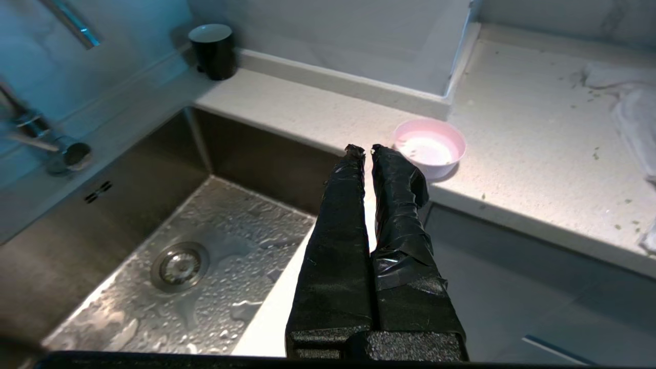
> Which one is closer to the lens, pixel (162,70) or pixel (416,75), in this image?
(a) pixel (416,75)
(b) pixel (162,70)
a
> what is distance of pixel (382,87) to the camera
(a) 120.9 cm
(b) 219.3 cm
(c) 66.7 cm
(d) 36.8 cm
c
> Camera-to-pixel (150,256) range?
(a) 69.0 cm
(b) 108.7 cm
a
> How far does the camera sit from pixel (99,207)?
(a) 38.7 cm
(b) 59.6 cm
b
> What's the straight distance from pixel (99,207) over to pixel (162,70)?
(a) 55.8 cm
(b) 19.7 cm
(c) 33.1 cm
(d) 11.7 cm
c
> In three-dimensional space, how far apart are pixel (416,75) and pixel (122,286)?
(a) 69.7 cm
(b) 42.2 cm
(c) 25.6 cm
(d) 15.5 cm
a
